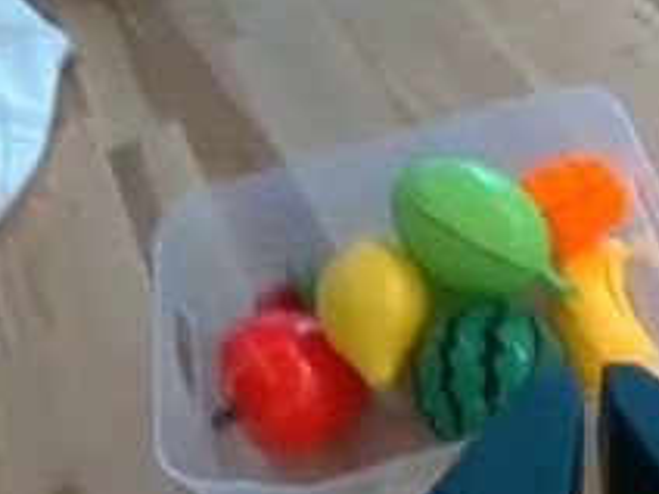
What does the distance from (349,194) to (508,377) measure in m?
0.122

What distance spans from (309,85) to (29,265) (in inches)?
7.24

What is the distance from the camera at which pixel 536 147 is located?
1.423 ft

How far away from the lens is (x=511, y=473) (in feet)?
0.255

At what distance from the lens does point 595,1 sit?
1.928ft

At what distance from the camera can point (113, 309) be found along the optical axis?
1.742ft

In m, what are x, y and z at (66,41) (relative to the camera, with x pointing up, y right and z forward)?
(0.134, -0.167, 0.697)

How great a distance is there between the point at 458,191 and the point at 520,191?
0.028 m

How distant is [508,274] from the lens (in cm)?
38.2

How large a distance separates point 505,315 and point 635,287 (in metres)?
0.063

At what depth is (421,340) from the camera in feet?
1.304

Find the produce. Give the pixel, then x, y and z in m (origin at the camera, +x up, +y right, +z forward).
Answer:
(371, 309), at (-0.024, 0.018, 0.390)

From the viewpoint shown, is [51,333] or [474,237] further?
[51,333]

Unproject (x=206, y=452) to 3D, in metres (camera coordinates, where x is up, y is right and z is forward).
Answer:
(-0.082, -0.046, 0.418)

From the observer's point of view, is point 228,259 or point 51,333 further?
point 51,333

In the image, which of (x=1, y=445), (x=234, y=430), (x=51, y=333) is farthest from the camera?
(x=51, y=333)

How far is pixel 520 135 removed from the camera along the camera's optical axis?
43.4 cm

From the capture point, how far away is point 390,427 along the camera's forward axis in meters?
0.427
